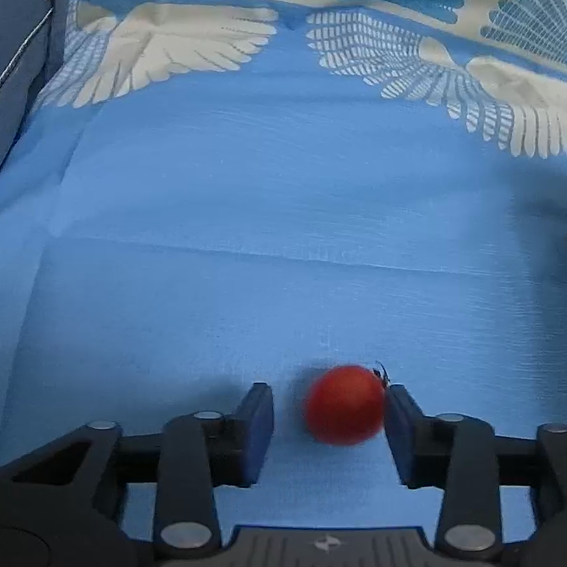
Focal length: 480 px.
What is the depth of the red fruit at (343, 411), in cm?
18.2
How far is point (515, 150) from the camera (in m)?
0.319
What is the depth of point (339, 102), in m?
0.304
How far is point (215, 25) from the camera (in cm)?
34.3
